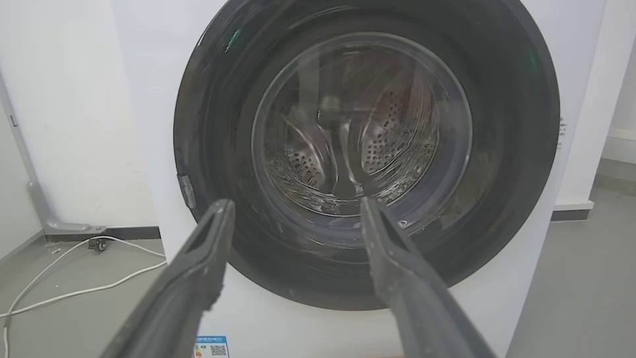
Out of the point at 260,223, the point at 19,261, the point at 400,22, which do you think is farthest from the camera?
the point at 19,261

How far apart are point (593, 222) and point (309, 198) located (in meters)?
1.242

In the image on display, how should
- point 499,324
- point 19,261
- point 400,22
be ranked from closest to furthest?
1. point 400,22
2. point 499,324
3. point 19,261

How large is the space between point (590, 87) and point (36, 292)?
1.838 meters

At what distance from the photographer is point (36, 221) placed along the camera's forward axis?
3.504 ft

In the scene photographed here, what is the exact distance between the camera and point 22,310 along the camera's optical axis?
2.729ft

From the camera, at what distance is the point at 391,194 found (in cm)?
54.5

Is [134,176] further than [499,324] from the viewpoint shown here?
Yes

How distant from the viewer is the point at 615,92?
1.062m

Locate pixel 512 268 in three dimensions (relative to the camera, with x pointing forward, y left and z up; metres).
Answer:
(0.548, -0.326, -0.152)

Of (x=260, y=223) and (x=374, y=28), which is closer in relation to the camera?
(x=374, y=28)

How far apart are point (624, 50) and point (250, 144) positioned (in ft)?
4.078

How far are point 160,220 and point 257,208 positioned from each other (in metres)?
0.151

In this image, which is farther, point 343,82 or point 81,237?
point 81,237

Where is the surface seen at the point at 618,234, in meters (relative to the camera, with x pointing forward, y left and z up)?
(1.120, -1.041, -0.193)

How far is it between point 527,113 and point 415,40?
0.167m

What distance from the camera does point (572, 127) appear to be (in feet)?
1.513

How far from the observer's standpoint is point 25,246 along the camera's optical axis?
3.349 feet

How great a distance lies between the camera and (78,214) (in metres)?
1.111

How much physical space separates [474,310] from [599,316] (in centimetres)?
48.7

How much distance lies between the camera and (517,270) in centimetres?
55.1

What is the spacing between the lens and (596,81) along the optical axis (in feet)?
3.419

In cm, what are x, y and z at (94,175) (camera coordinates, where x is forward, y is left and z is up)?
(105.8, 75.6, 1.4)
